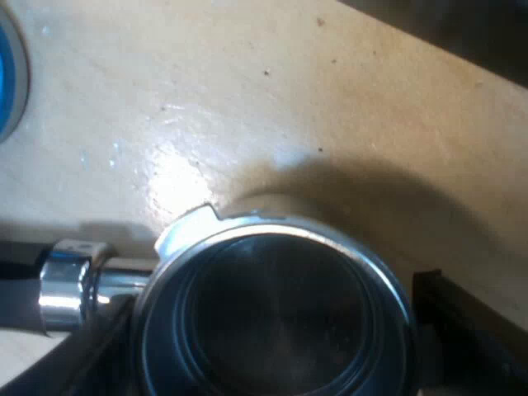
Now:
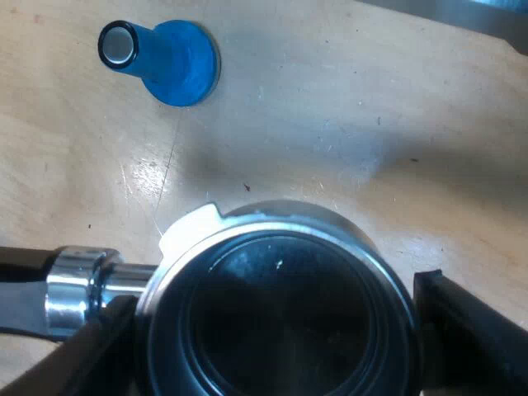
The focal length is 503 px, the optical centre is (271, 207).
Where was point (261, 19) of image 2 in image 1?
out of view
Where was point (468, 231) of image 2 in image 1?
out of view
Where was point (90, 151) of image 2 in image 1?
out of view
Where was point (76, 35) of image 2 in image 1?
out of view
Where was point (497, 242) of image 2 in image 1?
out of view
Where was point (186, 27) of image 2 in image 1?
out of view
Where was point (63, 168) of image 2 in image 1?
out of view
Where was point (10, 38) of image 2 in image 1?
out of view
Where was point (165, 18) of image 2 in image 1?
out of view
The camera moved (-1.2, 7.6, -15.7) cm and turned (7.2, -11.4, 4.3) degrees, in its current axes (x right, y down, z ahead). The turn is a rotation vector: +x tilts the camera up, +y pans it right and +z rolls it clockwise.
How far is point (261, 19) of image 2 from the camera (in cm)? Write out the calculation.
Match in image 1: out of view, so can't triangulate
Depth ≈ 29.8 cm
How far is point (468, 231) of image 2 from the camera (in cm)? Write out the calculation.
Match in image 1: out of view, so can't triangulate
Depth ≈ 27.5 cm
